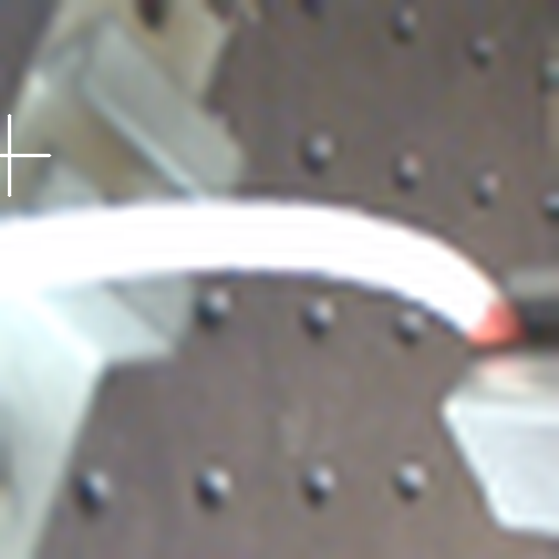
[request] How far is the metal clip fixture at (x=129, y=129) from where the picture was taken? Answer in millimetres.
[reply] Roughly 163 millimeters from the viewpoint.
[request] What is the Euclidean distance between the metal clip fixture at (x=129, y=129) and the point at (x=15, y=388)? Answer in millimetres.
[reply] Around 38 millimeters, point to point.
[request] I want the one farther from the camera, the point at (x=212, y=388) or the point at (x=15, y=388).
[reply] That's the point at (x=212, y=388).
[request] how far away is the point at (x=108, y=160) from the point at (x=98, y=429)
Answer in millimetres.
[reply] 34 millimeters
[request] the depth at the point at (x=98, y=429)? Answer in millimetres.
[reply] I'd estimate 186 millimeters.
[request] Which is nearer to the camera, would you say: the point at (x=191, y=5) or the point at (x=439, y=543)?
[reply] The point at (x=191, y=5) is in front.
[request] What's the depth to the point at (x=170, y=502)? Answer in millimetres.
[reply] 194 millimeters, roughly.
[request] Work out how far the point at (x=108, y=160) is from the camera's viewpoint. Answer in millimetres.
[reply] It's roughly 184 millimeters from the lens.
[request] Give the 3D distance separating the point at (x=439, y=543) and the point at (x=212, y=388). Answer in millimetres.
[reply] It comes to 64 millimeters.
